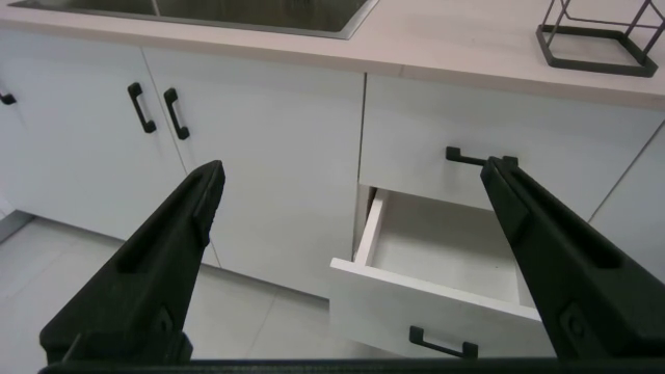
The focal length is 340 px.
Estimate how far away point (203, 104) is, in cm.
60.5
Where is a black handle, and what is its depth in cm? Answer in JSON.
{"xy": [169, 95], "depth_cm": 59.4}
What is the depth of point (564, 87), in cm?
41.3
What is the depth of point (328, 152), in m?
0.596
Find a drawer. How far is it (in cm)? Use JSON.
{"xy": [576, 140], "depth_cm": 46.8}
